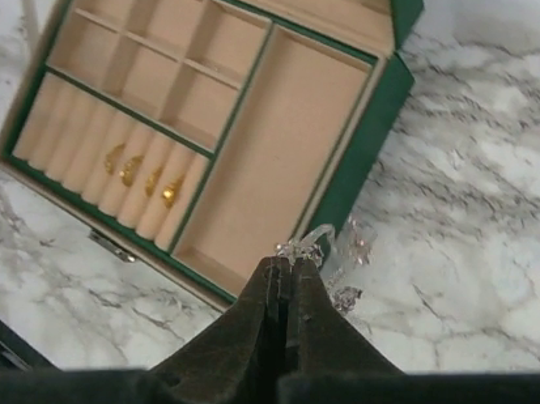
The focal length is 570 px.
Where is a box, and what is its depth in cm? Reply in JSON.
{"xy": [215, 86], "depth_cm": 34.5}
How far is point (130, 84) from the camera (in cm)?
36.9
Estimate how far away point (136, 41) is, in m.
0.358
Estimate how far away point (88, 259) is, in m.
0.425
